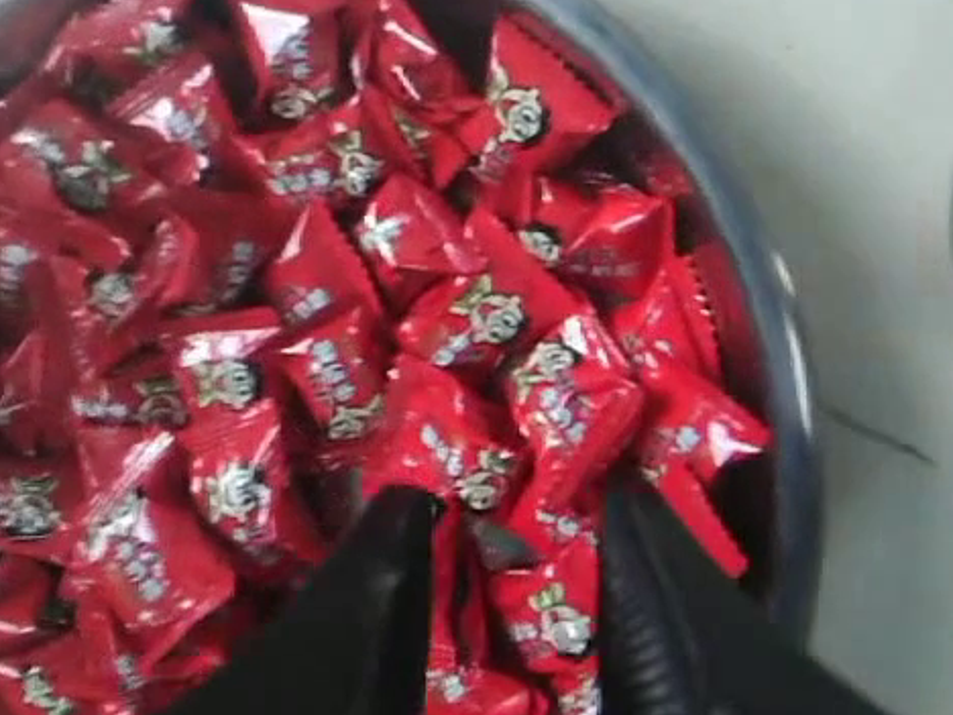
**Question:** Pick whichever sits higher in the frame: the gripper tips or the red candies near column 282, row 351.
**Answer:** The red candies near column 282, row 351.

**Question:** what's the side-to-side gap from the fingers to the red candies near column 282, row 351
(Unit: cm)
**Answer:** 5.0 centimetres left.

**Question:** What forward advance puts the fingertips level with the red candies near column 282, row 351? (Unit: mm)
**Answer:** 96 millimetres.

